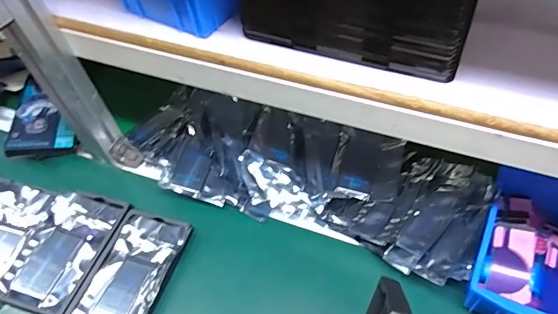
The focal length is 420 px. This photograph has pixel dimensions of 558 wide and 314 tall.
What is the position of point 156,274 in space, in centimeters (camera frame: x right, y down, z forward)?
(-14.6, 14.2, 53.0)

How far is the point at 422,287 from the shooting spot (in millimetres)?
493

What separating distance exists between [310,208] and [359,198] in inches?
2.62

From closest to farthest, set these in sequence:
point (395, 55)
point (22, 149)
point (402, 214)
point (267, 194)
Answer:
point (395, 55)
point (402, 214)
point (267, 194)
point (22, 149)

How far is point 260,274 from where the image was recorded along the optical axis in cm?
53.6

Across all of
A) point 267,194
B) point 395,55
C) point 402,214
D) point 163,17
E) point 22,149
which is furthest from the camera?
point 22,149

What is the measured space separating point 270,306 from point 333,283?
0.265 feet

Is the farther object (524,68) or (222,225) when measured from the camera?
(222,225)

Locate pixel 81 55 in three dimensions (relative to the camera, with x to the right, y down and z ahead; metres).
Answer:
(-0.242, -0.125, 0.547)

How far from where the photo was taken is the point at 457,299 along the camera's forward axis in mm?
475

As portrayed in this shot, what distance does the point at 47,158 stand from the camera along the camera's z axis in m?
0.676

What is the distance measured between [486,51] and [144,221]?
468mm

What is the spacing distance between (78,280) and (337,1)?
17.80 inches

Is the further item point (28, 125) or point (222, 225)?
point (28, 125)

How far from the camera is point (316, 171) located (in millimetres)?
563

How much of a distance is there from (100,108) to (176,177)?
0.465ft

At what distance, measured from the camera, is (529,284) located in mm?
451

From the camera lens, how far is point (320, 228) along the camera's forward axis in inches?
22.04

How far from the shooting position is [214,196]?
1.939 ft

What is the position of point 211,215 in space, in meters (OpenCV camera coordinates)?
(-0.089, 0.079, 0.580)

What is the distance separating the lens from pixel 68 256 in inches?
22.27

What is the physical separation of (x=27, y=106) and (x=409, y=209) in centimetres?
61.7

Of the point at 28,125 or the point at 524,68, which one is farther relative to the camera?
the point at 28,125
